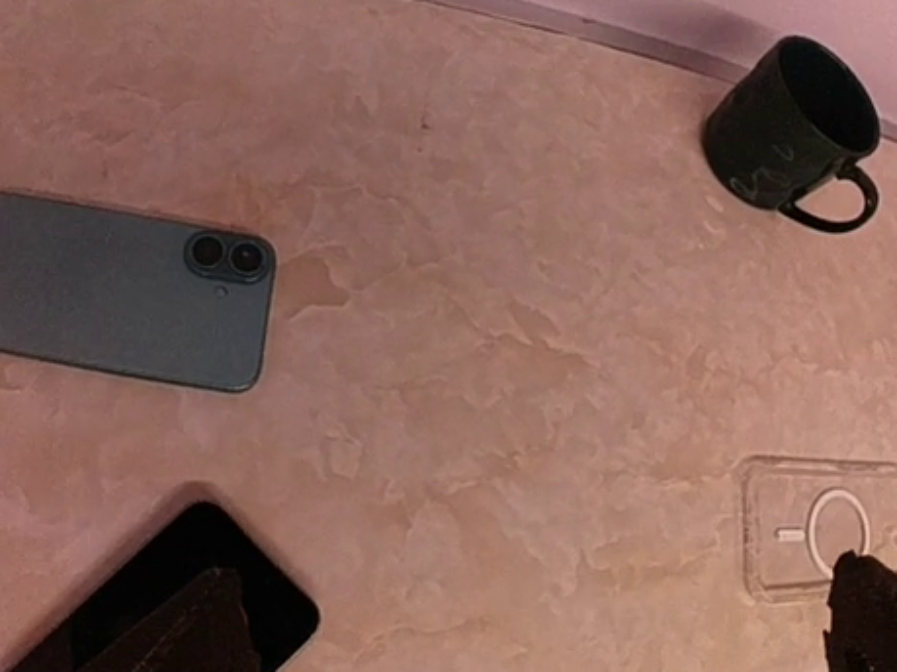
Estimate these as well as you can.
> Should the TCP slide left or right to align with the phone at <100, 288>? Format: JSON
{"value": "left"}
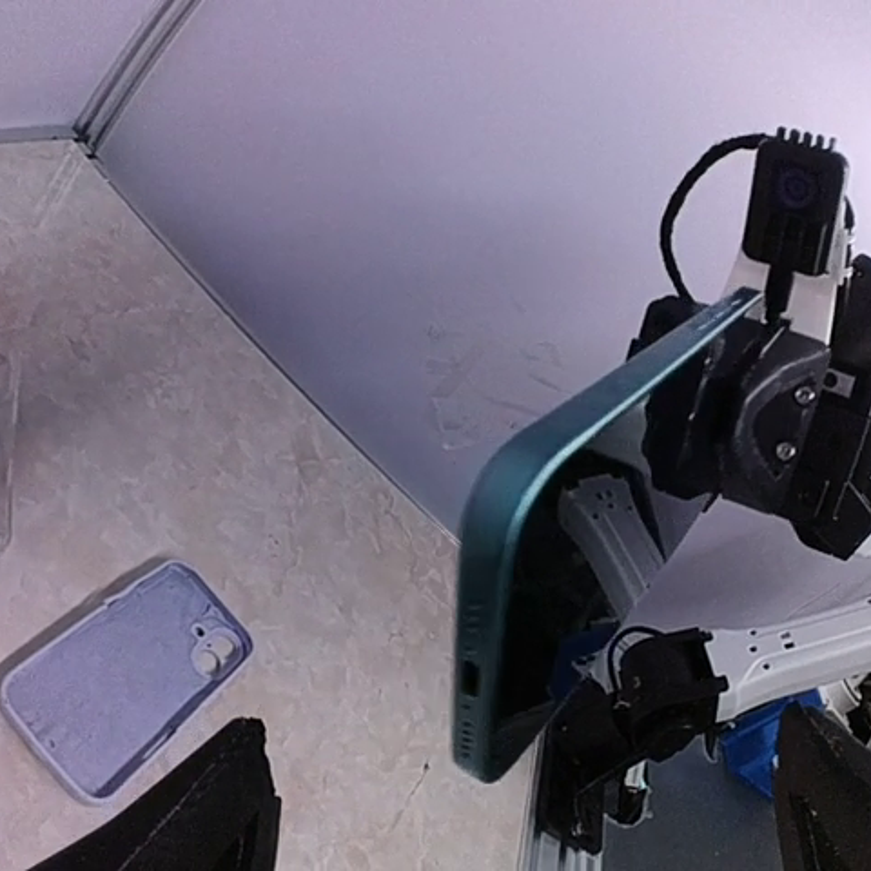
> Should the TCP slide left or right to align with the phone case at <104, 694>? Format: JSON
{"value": "left"}
